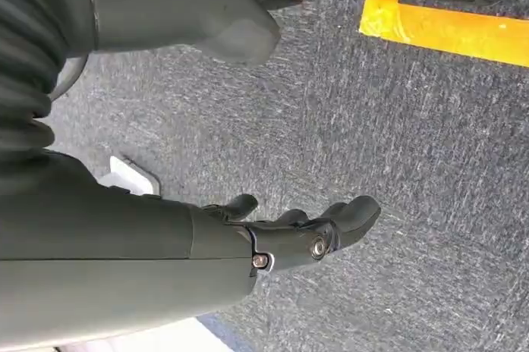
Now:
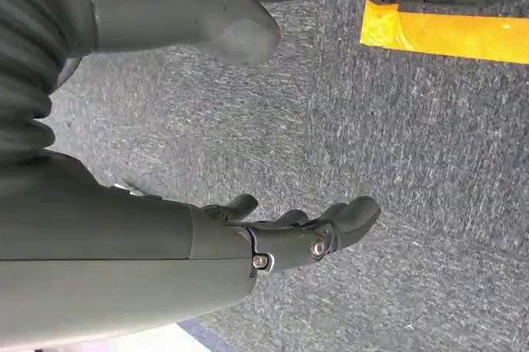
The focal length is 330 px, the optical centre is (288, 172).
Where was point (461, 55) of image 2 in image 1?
[457, 51]
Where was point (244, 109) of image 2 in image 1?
[242, 91]
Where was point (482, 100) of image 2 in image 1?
[473, 98]
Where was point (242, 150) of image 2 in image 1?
[238, 131]
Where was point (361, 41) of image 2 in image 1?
[360, 30]
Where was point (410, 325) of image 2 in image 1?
[389, 309]
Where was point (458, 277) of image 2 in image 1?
[437, 266]
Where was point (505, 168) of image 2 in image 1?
[489, 166]
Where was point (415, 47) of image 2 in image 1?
[412, 40]
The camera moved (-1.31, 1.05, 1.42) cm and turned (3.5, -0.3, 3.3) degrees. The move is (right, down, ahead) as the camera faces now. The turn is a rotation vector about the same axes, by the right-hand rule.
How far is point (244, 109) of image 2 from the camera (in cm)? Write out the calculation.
Match in image 1: (242, 91)
Lens distortion: small
Without the rotation = (242, 91) rotated by (-3.5, 0.3, -3.3) degrees = (240, 115)
Shift in y = 115 - 109 = 6 px, too small to triangulate
Depth by eye ~ 81.6 cm
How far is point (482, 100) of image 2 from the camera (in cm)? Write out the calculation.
Match in image 1: (473, 98)
Lens distortion: small
Without the rotation = (473, 98) rotated by (-3.5, 0.3, -3.3) degrees = (469, 108)
Shift in x = 469 - 482 = -13 px
Pixels from centre = 469 - 288 = 181 px
Depth = (focal length * move right - pixels from centre * move ahead) / shift = (330 * (-1.31) - 181 * 1.42) / (-13) = (-432.3 - 257.02) / (-13) = -689.32 / (-13) = 53.0 cm
